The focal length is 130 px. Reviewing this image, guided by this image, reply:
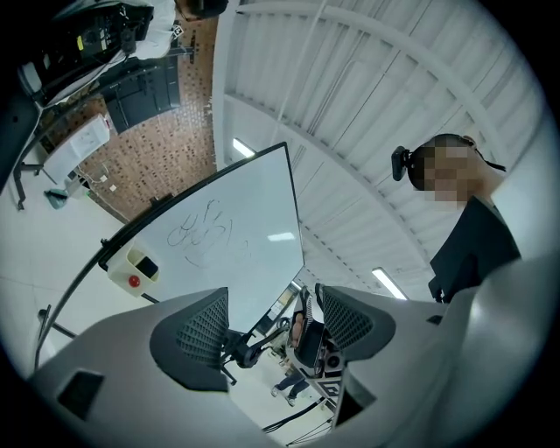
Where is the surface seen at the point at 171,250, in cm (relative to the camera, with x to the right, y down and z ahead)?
(-36.2, 10.0, 37.7)

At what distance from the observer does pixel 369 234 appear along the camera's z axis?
78.02 inches

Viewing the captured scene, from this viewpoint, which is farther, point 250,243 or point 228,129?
point 228,129

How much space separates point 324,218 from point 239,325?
221.0 cm

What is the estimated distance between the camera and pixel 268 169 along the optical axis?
60.6cm

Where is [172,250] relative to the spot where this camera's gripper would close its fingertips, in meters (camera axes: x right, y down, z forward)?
(-0.366, 0.048, 0.272)

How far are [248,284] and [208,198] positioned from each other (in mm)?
579

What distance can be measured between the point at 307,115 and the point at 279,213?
5.174 ft

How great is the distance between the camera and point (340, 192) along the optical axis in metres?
1.905

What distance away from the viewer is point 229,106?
1949 millimetres

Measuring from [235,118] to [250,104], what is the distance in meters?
0.621

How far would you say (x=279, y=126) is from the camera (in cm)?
162.8

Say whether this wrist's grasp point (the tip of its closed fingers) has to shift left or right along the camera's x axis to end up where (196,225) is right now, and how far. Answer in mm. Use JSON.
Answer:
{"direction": "left", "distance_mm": 294}

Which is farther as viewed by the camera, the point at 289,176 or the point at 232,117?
the point at 232,117

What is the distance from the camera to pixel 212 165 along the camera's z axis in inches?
117.69

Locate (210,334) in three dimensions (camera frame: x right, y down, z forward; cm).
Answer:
(-4.1, 7.0, 6.2)

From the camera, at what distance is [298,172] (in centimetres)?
219.9

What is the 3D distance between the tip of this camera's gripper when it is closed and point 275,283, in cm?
101.1

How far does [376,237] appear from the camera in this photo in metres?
1.911

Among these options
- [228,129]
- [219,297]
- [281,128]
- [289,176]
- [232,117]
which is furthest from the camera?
[228,129]

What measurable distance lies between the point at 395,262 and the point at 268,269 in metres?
2.502

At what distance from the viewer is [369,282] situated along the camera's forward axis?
2661 millimetres

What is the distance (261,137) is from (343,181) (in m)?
1.574

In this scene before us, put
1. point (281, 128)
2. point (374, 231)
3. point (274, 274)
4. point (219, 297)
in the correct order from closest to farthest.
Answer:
point (219, 297), point (274, 274), point (281, 128), point (374, 231)

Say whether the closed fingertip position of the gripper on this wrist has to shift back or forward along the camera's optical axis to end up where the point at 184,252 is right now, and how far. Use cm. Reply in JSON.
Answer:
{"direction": "forward", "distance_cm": 30.5}

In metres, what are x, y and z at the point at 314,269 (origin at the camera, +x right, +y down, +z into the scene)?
(1.199, 1.550, 3.991)

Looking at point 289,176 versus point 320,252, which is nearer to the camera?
point 289,176
